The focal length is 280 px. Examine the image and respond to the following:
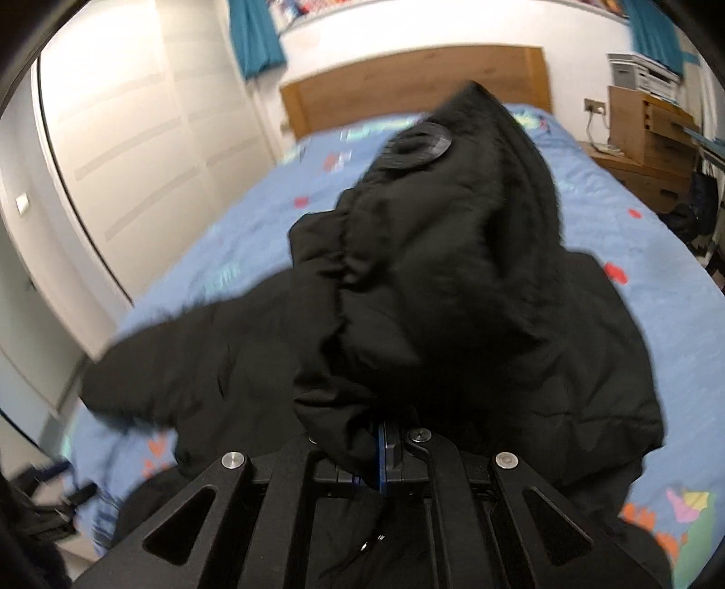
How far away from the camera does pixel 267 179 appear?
42.49 inches

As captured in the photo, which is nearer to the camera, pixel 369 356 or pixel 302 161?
pixel 369 356

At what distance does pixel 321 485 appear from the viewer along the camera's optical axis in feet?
0.231

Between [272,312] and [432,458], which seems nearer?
[432,458]

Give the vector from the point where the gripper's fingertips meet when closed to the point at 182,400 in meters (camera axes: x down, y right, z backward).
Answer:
(0.080, -0.237, -0.154)

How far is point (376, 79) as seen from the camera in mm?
1185

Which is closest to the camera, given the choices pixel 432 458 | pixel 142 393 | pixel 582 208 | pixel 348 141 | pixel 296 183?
pixel 432 458

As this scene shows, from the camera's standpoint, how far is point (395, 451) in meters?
0.078

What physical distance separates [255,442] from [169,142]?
1.404 m

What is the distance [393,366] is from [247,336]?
0.305 meters

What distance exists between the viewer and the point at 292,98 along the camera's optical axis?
1.328 metres

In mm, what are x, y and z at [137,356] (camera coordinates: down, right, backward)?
(81, -387, -345)

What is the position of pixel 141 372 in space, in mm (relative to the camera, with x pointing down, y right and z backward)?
(100, -356, -320)

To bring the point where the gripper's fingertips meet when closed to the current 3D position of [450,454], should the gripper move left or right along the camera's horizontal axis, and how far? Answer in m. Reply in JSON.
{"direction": "right", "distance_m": 0.023}

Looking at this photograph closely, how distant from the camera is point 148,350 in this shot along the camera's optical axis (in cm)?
35.2

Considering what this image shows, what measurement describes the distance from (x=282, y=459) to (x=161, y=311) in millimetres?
578

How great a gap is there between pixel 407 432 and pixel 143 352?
471 mm

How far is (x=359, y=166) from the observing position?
2.858 feet

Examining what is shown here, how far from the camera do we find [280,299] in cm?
35.5

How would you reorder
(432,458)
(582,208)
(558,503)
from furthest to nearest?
(582,208)
(432,458)
(558,503)

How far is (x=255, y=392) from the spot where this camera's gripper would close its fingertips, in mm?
186

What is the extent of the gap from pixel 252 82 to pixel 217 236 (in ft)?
4.783

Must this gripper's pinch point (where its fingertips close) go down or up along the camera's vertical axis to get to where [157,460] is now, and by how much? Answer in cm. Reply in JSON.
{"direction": "down", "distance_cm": 17.4}

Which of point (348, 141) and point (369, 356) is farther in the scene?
point (348, 141)

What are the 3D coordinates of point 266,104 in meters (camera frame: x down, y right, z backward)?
(-1.407, -0.705, -1.448)

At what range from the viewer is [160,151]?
0.854 meters

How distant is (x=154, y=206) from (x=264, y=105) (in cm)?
112.9
